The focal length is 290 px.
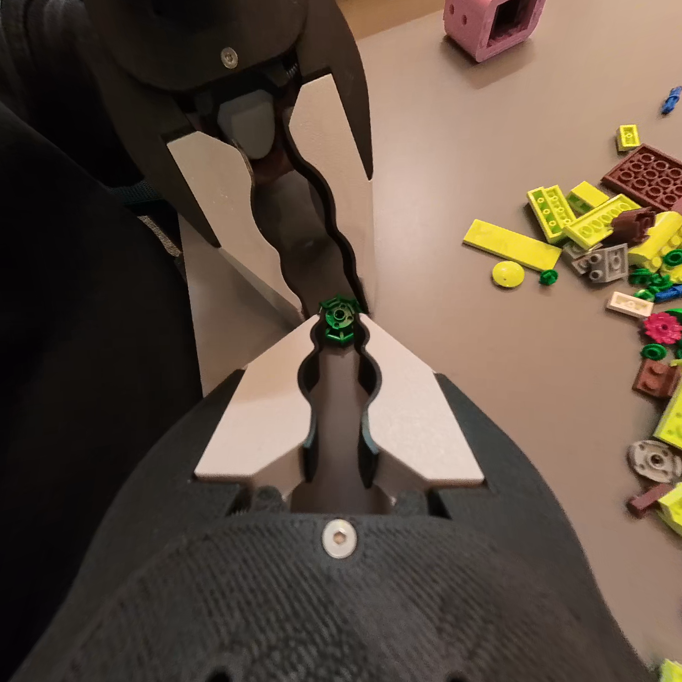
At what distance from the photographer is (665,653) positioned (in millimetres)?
104

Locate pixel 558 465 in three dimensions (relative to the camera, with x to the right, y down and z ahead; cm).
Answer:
(9.7, 5.6, 12.7)

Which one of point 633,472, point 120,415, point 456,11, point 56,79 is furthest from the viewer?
point 456,11

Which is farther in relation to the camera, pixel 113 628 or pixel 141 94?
pixel 141 94

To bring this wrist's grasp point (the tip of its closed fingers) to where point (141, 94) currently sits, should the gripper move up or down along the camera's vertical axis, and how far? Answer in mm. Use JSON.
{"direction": "up", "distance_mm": 73}

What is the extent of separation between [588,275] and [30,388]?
28.3 centimetres

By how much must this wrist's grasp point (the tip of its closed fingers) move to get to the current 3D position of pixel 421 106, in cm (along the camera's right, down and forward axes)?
(5.8, -15.4, 5.3)

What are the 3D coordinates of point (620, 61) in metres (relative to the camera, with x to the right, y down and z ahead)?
(0.185, -0.185, 0.189)

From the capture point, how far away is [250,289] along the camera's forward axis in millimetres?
181

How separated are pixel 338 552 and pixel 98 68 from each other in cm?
16.1

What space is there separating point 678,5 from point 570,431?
0.306 m

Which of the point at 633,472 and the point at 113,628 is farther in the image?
the point at 633,472

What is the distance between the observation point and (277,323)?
0.171 meters

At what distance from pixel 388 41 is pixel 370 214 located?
21.0cm

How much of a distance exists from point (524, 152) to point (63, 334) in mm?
286

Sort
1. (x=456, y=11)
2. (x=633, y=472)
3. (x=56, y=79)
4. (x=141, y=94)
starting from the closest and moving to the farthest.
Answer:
(x=141, y=94), (x=633, y=472), (x=56, y=79), (x=456, y=11)

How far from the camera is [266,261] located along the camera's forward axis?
130 millimetres

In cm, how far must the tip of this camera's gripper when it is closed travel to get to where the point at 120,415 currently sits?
13.0

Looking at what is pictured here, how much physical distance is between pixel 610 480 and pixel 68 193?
31.6 cm

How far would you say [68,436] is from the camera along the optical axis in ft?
0.457

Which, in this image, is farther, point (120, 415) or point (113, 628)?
point (120, 415)

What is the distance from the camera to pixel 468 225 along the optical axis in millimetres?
171

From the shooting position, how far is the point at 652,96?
17.7 centimetres

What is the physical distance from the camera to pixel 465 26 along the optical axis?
0.658 ft

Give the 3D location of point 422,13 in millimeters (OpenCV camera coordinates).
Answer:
(67, -270, 236)

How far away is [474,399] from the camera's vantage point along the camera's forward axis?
0.463 ft

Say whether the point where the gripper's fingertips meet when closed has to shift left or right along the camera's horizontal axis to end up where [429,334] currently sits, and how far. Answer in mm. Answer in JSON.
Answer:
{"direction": "right", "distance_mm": 48}
